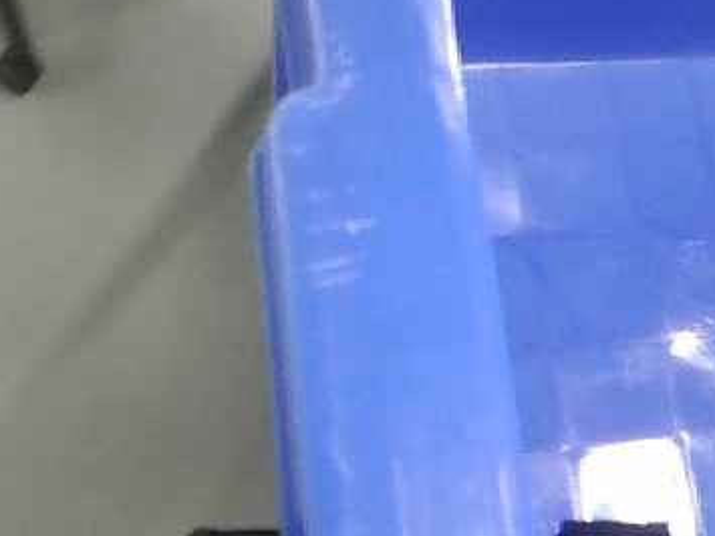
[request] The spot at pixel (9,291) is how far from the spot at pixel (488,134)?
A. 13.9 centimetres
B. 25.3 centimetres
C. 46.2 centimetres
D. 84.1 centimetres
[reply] D. 84.1 centimetres
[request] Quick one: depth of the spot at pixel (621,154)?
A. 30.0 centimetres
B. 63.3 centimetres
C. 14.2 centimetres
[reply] A. 30.0 centimetres
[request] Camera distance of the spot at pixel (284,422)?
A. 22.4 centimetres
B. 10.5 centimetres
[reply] B. 10.5 centimetres
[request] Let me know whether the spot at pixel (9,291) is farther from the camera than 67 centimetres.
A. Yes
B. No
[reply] A. Yes
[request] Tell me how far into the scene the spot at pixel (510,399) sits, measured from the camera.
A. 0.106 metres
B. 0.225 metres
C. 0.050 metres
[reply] A. 0.106 metres
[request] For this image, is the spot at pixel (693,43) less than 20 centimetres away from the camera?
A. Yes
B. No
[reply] B. No
